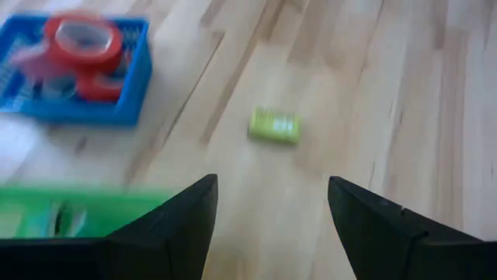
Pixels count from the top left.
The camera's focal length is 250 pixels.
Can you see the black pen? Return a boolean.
false

